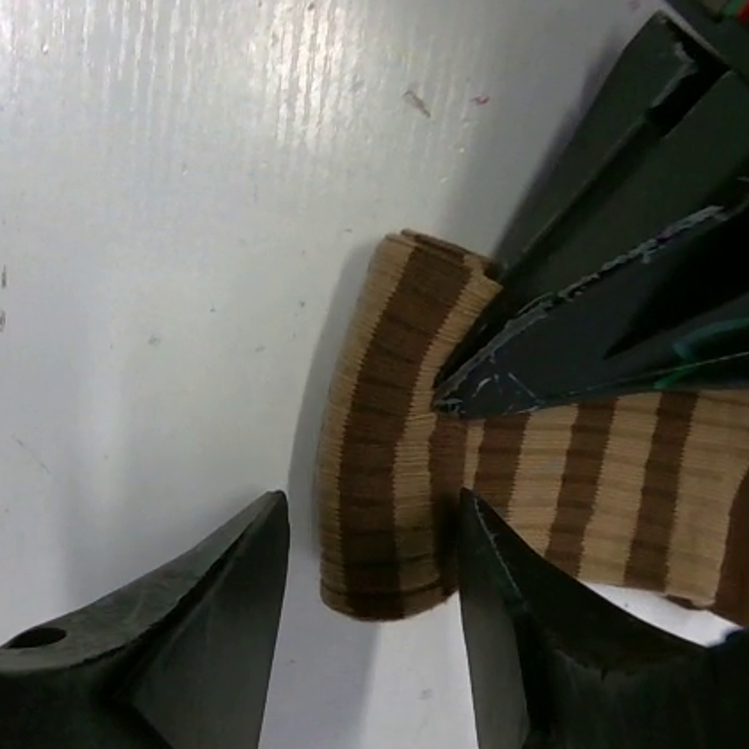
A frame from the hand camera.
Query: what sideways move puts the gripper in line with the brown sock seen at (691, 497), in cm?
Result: Approximately 8.4 cm right.
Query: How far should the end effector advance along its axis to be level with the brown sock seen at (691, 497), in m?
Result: Around 0.023 m to go.
